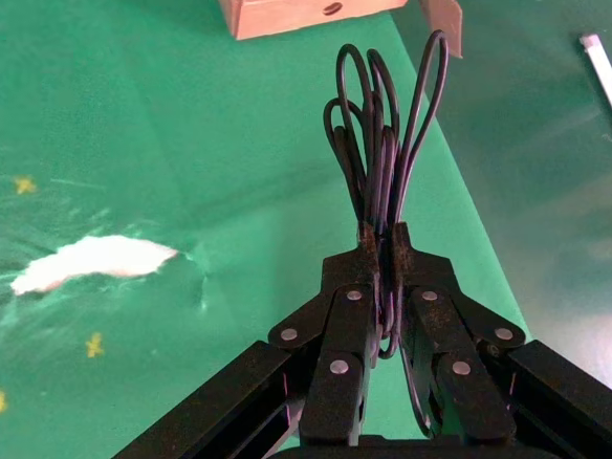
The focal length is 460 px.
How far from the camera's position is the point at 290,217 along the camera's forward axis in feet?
1.25

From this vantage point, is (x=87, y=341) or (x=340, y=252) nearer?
(x=87, y=341)

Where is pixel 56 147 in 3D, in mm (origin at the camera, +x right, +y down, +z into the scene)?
(-181, -60, 352)

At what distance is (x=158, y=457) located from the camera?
0.239ft

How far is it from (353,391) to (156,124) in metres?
0.33

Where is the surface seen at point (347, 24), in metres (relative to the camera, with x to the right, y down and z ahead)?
(0.040, -0.193, 0.428)

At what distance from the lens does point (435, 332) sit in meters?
0.10

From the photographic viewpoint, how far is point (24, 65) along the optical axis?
1.172ft

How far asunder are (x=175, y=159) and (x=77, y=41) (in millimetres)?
117

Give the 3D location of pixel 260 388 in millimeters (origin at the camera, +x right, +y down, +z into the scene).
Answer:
(-8, 30, 87)

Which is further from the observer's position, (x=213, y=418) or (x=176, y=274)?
(x=176, y=274)

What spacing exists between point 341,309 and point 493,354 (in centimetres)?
3.6

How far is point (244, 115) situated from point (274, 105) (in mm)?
27

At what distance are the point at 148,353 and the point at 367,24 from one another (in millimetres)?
346

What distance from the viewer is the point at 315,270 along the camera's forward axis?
1.246ft

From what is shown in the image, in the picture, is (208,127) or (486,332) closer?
(486,332)

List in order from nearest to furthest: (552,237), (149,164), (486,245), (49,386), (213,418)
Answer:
(213,418) → (49,386) → (149,164) → (486,245) → (552,237)

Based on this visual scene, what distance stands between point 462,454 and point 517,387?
0.111ft

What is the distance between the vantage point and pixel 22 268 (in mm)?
333

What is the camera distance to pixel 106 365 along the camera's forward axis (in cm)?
33.4

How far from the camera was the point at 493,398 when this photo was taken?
0.254 ft

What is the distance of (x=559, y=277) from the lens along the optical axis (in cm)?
77.4

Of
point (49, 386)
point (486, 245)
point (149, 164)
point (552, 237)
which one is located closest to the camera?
point (49, 386)
